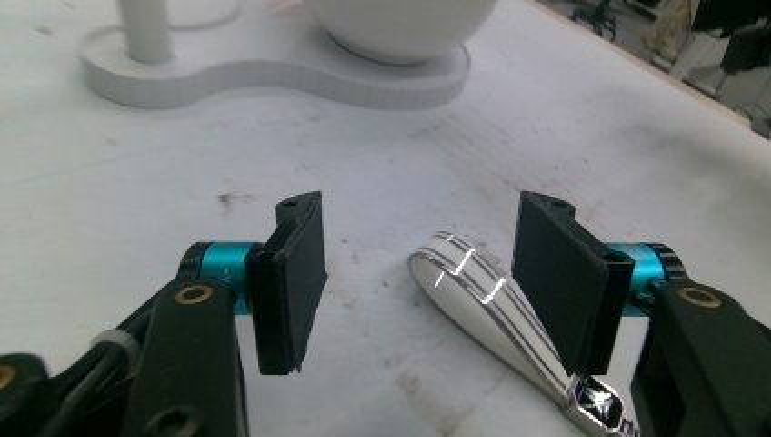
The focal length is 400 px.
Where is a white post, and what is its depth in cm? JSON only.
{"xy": [148, 53], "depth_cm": 19.0}
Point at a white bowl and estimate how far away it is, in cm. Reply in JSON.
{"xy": [391, 31], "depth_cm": 22.1}
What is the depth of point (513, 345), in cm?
13.9
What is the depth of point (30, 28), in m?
0.208
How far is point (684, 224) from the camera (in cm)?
24.3
